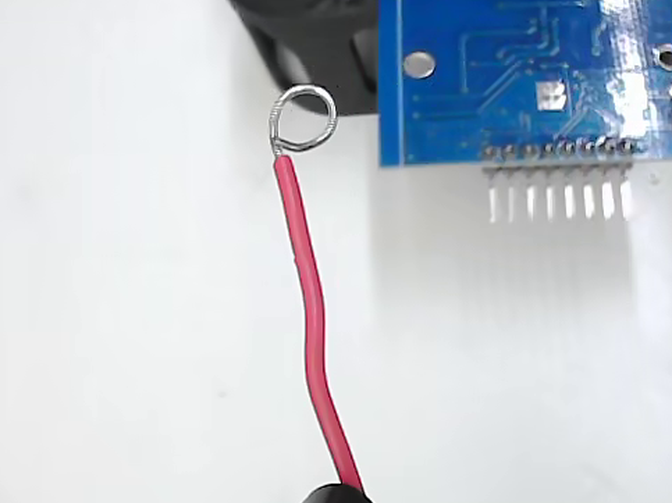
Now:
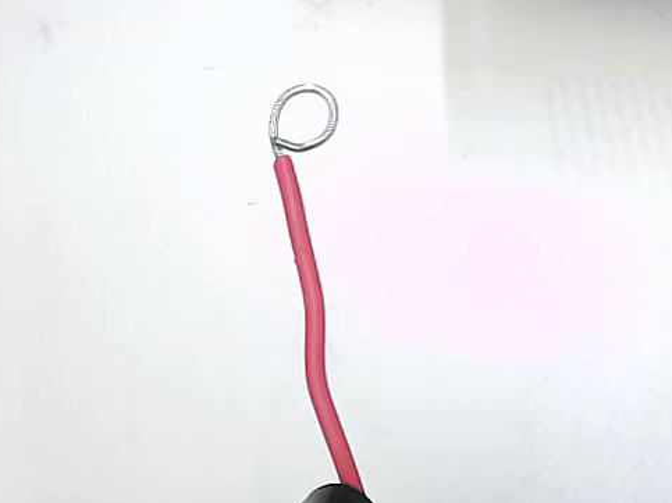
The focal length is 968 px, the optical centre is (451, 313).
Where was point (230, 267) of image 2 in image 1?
[208, 457]
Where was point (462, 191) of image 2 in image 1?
[387, 386]
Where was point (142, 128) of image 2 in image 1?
[124, 322]
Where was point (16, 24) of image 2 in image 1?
[2, 199]
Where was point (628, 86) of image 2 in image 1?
[536, 267]
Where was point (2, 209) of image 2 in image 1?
[22, 395]
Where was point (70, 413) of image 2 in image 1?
out of view
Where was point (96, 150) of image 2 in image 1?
[90, 343]
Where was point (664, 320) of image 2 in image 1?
[551, 499]
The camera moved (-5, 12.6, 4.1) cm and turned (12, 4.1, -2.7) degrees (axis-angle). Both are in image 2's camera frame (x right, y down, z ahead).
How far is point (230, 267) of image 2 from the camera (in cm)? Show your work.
In image 1: (208, 457)
Lens distortion: too large to triangulate
Depth ≈ 26.3 cm
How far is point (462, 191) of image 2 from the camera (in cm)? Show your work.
In image 1: (387, 386)
Lens distortion: small
Without the rotation = (387, 386) rotated by (-12, -4.1, 2.7) degrees = (304, 593)
Shift in y = 593 - 191 = 402 px
Pixels from centre = 593 - 313 = 280 px
Depth = (focal length · move down - pixels from centre · move ahead) / shift = (968 · 12.6 - 280 · 4.1) / 402 = (12196.8 - 1148) / 402 = 11048.8 / 402 = 27.5 cm
